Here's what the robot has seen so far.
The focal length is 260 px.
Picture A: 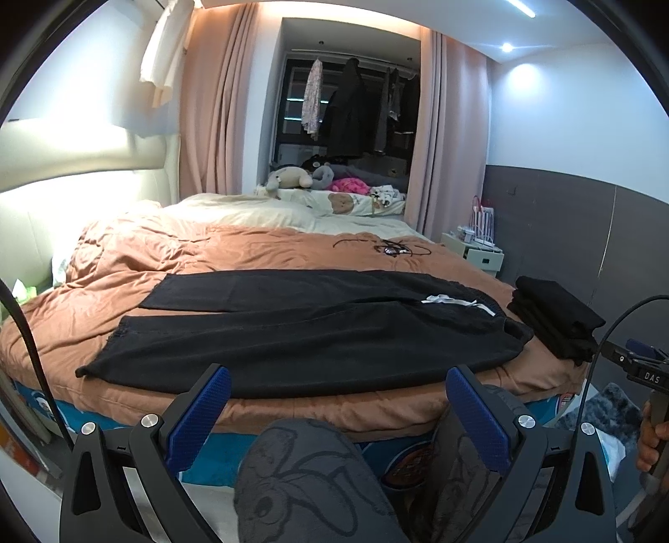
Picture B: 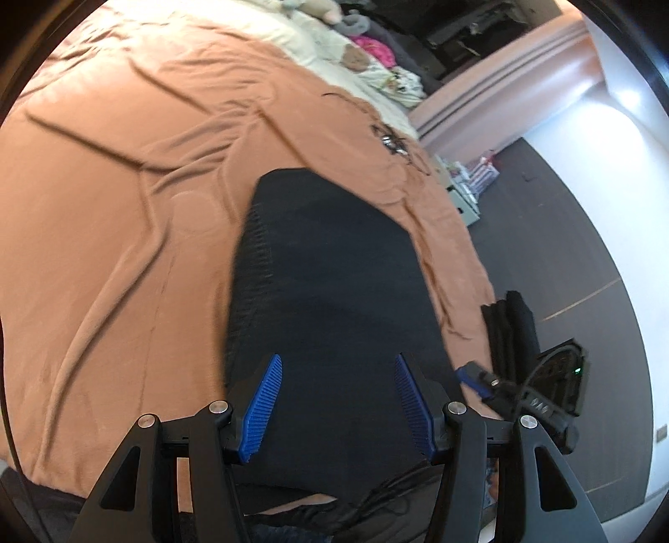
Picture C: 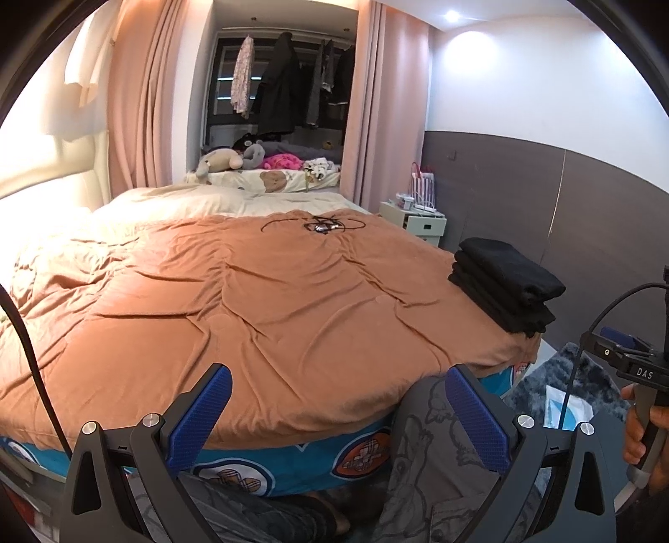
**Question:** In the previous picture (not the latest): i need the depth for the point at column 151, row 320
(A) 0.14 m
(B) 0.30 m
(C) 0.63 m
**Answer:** (A)

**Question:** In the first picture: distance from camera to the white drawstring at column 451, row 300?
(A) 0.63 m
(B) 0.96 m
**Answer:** (A)

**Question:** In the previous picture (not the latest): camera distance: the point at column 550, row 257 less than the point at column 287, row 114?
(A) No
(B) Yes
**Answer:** (A)

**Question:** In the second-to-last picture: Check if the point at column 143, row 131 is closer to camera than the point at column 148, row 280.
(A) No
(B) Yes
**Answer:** (A)

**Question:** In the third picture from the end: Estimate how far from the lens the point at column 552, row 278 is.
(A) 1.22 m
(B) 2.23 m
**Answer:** (A)

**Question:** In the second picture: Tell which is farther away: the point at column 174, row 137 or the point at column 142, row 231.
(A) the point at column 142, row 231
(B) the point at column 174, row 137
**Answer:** (B)

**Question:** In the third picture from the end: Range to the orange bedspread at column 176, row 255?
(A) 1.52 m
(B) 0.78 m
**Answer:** (B)

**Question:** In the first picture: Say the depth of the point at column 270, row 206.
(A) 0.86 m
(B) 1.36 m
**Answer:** (B)

